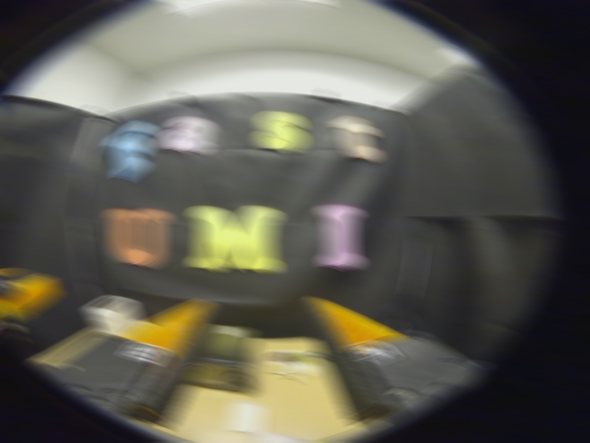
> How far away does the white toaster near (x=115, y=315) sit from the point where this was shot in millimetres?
430mm.
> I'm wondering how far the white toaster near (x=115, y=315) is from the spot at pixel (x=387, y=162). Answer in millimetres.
1454mm.
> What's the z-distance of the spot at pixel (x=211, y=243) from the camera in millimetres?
750mm.
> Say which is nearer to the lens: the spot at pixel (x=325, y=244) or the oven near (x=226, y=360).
The oven near (x=226, y=360).
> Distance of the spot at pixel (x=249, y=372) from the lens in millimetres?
334mm.
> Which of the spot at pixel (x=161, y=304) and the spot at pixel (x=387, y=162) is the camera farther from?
The spot at pixel (x=387, y=162).
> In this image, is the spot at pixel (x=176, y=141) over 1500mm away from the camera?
Nope.
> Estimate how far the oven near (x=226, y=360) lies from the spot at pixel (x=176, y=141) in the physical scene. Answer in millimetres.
988mm.
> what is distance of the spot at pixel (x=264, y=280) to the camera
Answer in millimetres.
769mm.
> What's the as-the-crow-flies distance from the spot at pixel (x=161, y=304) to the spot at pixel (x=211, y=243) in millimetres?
409mm.
